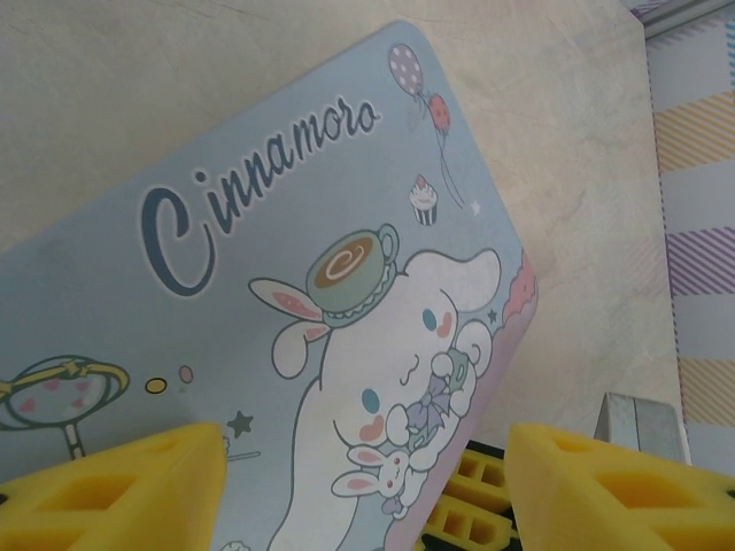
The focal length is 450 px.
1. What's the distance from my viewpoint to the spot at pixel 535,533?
approximately 7.9 centimeters
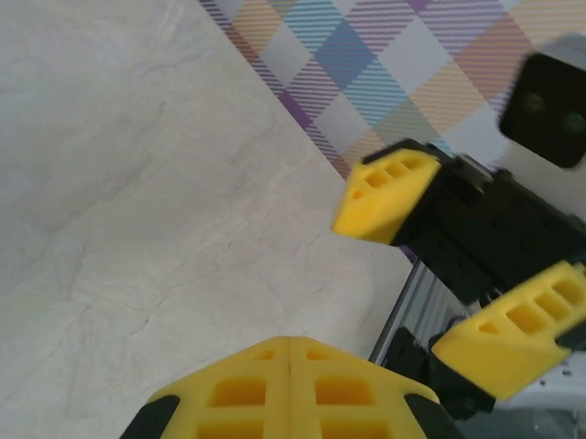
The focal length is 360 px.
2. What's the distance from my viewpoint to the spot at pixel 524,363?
approximately 12.1 centimeters
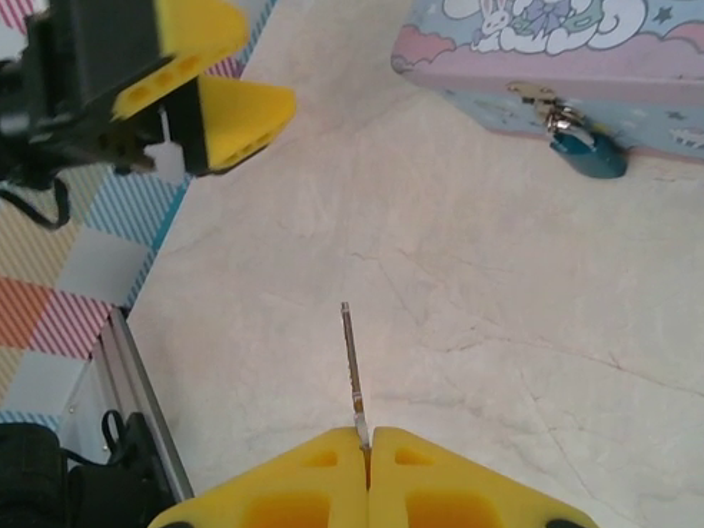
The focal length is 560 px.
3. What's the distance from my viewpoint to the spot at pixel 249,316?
approximately 45.6 centimeters
